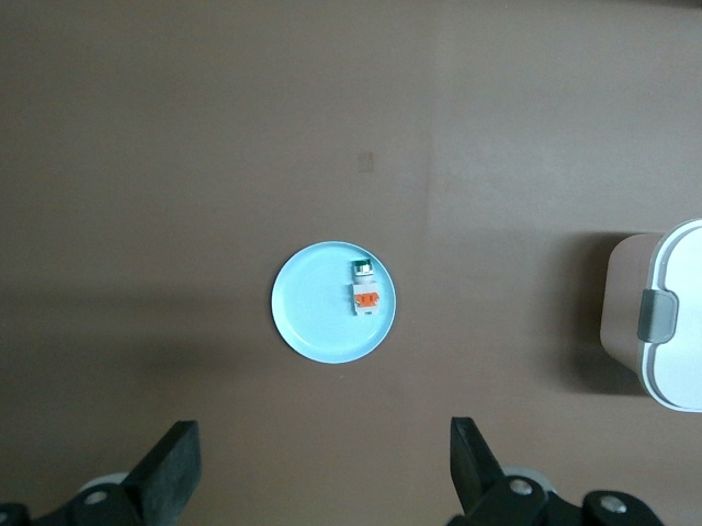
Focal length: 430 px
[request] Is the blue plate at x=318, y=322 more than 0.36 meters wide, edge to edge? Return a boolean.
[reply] false
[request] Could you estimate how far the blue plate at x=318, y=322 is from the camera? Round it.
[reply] Depth: 0.65 meters.
